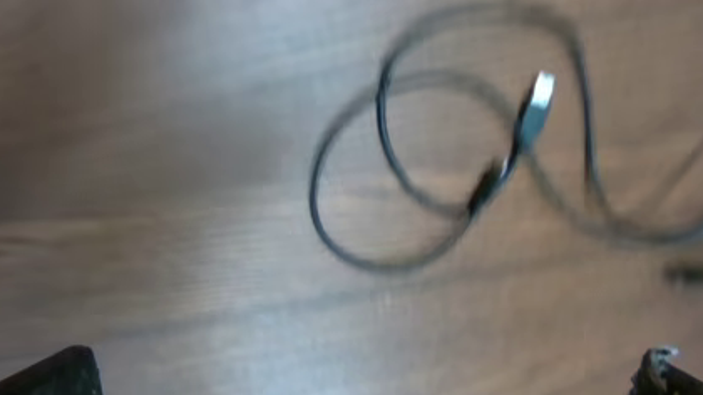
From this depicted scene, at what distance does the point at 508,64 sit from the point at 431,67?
5.4 cm

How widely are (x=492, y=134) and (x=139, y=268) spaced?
23.4cm

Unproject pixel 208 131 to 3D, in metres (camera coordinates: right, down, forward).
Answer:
(-0.080, -0.037, 0.309)

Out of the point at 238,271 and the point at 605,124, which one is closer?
the point at 238,271

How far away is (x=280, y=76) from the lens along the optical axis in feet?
1.025

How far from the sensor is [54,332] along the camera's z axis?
0.312 metres

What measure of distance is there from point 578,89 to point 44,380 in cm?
36.3

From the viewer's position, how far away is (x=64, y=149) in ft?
0.957

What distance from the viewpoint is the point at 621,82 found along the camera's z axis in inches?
14.76

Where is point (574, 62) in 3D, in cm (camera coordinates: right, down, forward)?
(15.2, -9.2, 36.1)

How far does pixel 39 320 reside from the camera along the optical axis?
0.308 m

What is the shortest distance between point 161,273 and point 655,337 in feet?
1.269

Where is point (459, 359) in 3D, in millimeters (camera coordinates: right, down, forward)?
(78, 116, 390)

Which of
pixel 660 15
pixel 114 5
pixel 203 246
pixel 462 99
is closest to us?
pixel 114 5

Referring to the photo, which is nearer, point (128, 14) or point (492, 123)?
point (128, 14)

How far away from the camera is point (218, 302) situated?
33.3cm

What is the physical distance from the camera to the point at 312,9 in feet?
1.012

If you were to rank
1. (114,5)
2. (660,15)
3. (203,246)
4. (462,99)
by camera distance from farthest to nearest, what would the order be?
(660,15), (462,99), (203,246), (114,5)

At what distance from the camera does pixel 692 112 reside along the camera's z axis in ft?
1.304

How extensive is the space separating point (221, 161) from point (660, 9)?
31.7 cm

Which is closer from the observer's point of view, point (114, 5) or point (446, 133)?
point (114, 5)

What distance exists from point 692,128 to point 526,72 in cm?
15.4

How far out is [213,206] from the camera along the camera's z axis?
0.319 m
